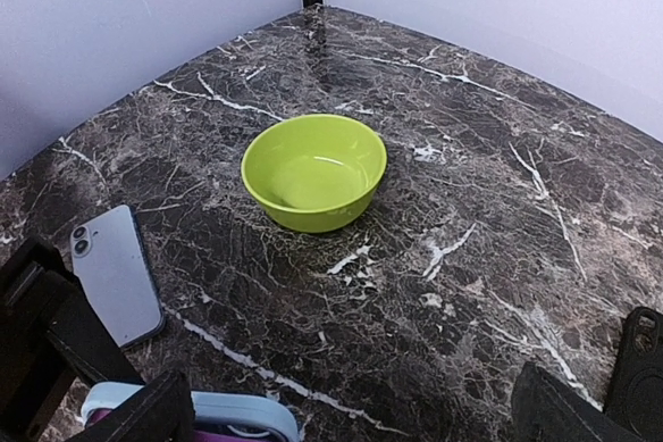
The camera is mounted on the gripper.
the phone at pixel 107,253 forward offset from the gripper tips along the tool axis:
18.0 centimetres
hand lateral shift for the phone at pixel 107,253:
left by 21.6 centimetres
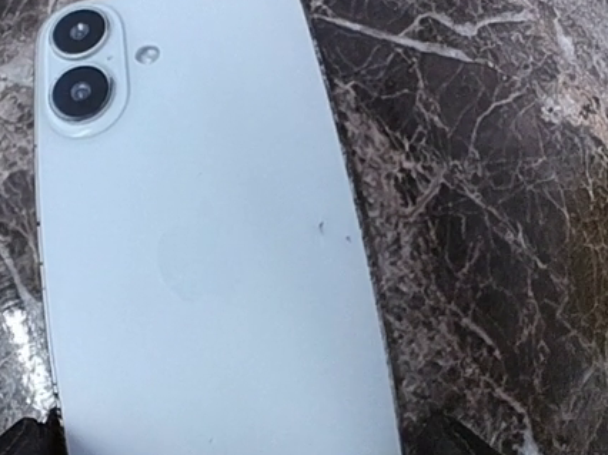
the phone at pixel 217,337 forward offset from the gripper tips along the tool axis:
1.3 centimetres
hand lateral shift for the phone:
left by 0.4 centimetres
